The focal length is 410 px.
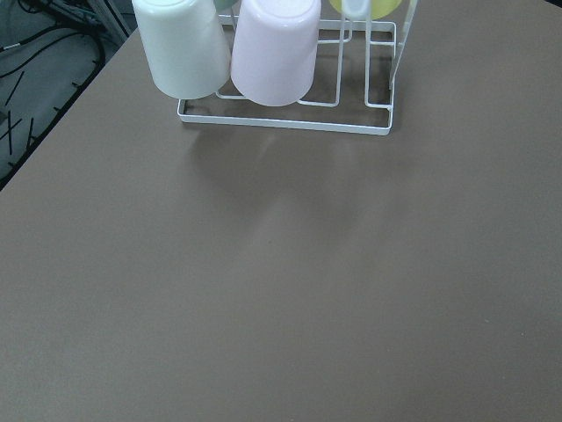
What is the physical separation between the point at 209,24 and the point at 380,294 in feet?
0.911

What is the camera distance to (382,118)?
1.423 ft

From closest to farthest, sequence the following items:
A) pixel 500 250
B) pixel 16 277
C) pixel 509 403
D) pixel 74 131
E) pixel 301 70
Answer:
pixel 301 70
pixel 509 403
pixel 500 250
pixel 16 277
pixel 74 131

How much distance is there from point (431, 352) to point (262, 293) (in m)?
0.164

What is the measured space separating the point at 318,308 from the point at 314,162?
149 mm

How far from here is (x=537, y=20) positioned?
45.3 cm

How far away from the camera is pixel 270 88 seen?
0.340 m

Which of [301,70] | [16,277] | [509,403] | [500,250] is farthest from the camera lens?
[16,277]

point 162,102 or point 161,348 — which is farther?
point 162,102

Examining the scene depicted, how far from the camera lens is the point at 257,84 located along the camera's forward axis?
339 millimetres

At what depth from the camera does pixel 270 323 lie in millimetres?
388

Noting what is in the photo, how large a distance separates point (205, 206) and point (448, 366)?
0.907 feet

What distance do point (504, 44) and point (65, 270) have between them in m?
0.527

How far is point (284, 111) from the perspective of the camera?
44.4cm

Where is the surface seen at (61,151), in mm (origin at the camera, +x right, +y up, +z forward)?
(-245, 68, 453)

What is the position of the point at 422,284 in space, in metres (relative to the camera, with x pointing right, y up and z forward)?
(0.134, -0.067, 0.387)

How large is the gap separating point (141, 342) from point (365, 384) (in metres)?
0.213

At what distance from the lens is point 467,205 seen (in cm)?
40.4

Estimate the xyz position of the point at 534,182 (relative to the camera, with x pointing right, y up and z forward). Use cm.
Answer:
(25.1, 3.1, 40.5)

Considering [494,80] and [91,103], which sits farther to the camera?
[91,103]

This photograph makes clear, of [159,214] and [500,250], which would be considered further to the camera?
[159,214]

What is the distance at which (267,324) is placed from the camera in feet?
1.271

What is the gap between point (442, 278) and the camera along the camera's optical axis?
1.270 feet
